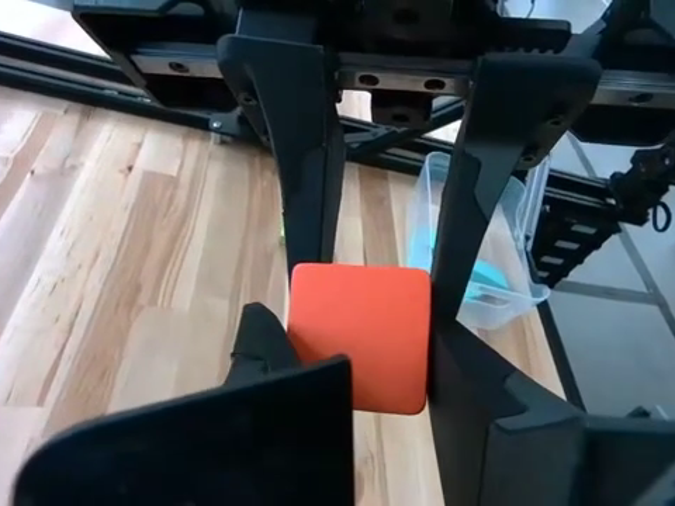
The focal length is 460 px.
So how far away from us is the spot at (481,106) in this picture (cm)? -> 11.4
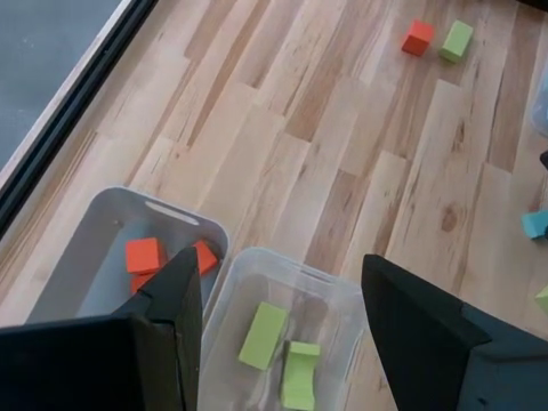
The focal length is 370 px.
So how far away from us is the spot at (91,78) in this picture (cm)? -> 46.3
